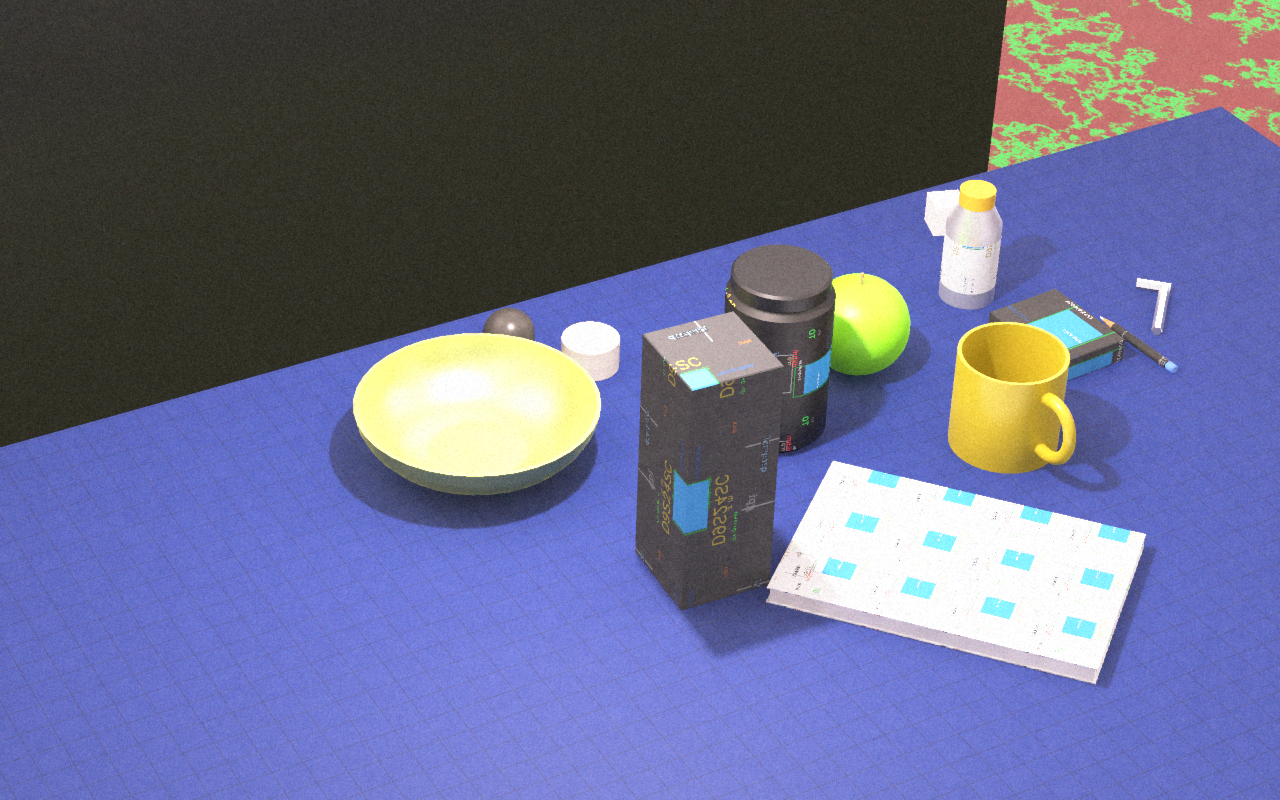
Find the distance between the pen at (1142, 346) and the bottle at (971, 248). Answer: 0.16 meters
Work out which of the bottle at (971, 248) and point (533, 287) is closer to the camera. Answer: the bottle at (971, 248)
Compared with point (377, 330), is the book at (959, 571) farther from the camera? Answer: no
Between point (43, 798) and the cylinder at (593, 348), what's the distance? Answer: 0.62 meters
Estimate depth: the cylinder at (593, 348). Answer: 2.25 meters
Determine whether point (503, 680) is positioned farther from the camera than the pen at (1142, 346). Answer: no
